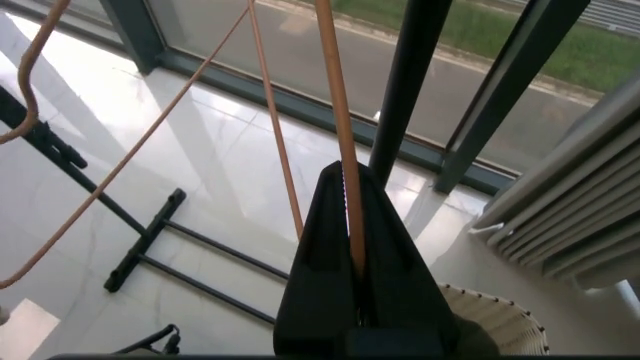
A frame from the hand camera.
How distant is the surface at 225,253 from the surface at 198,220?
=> 0.18 metres.
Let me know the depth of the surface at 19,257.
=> 1.14 metres.
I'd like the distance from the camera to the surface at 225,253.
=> 1.20 metres.
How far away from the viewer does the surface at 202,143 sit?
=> 1.43 metres.
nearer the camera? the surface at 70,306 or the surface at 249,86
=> The surface at 70,306.
